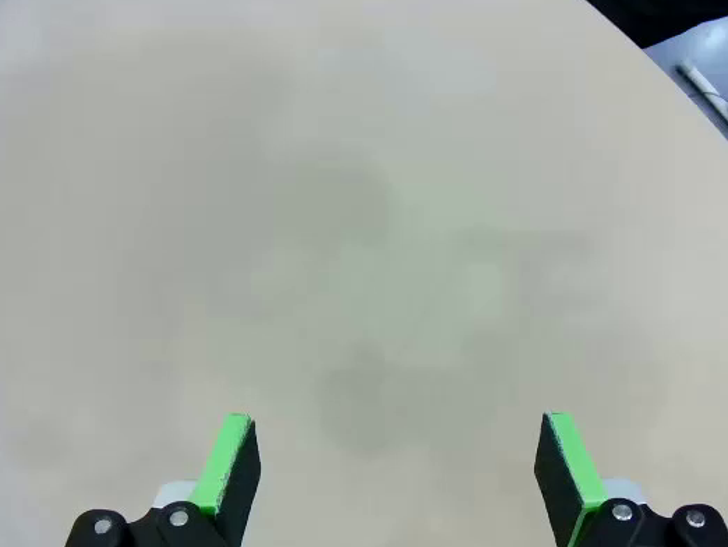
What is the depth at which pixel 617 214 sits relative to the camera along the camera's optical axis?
0.30 metres

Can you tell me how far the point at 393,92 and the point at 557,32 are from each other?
136 mm

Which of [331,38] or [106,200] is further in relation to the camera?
[331,38]

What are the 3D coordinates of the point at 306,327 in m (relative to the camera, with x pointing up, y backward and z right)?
(-0.028, -0.259, -0.030)

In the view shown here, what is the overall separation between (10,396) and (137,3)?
0.822 ft

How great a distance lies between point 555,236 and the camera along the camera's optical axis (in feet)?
0.94

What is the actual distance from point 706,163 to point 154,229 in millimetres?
381

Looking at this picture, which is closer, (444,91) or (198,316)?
(198,316)

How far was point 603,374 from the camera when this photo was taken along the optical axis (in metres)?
0.28

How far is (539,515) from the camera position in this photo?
0.26 m

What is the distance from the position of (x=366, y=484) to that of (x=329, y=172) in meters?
0.17

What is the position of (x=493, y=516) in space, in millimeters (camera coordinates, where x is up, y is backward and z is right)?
(-138, -257, 72)

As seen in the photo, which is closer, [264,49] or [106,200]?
[106,200]

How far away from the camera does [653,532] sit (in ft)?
0.30

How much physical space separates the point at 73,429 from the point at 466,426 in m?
0.21

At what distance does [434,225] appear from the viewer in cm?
27.6

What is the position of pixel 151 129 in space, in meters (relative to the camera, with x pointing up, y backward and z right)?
(0.082, -0.262, -0.121)

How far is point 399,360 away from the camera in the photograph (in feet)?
0.86

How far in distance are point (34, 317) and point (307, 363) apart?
0.513 ft

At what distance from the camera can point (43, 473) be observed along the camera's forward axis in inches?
8.92

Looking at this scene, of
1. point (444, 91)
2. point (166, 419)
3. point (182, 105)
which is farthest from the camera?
point (444, 91)

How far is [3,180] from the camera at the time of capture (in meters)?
0.25

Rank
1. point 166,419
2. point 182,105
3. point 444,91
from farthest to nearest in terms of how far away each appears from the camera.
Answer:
point 444,91, point 182,105, point 166,419
